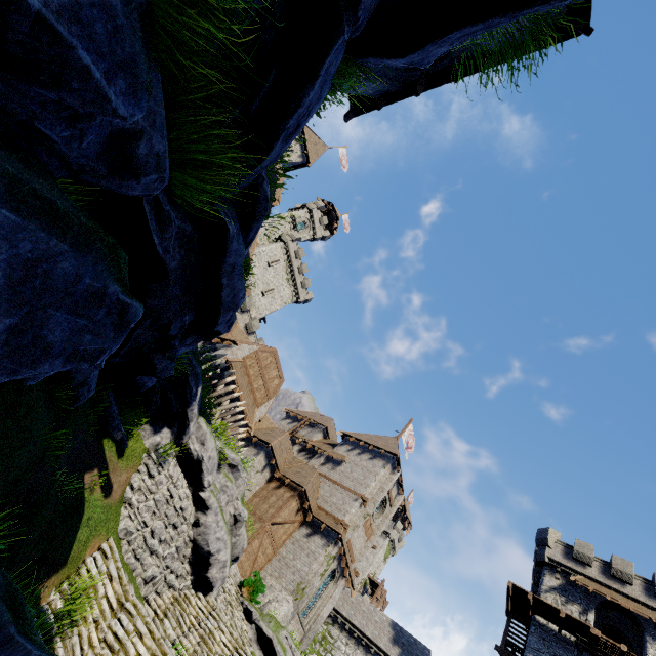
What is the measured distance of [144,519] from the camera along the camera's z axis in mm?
10953

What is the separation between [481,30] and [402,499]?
35501 millimetres

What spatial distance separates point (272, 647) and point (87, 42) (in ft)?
86.5

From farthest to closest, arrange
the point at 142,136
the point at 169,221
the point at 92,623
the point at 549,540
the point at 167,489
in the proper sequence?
the point at 549,540
the point at 167,489
the point at 92,623
the point at 169,221
the point at 142,136

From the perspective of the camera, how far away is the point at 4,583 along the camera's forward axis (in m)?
3.85

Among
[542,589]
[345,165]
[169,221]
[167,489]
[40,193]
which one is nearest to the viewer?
[40,193]

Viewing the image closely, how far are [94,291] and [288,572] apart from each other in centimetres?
2711

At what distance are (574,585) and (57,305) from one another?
39.3 metres

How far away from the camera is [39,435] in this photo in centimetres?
539

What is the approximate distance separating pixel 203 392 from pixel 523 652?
106 ft

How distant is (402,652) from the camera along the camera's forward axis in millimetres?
30484

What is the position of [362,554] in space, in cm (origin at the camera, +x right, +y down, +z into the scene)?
(293, 1928, 2798)

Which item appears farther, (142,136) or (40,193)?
(142,136)

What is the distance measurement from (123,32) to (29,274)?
154cm

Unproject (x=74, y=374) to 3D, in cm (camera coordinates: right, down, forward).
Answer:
(-423, 78, 547)

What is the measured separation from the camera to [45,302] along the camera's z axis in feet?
7.47

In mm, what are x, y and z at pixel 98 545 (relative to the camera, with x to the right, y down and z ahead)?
(-6291, 5982, 9008)

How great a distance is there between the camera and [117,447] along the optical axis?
9.77m

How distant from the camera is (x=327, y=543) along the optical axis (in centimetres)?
2470

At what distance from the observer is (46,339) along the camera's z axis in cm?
242

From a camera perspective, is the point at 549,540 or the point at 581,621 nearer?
the point at 581,621

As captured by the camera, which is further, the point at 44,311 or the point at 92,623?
the point at 92,623

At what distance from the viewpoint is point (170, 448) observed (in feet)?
36.8
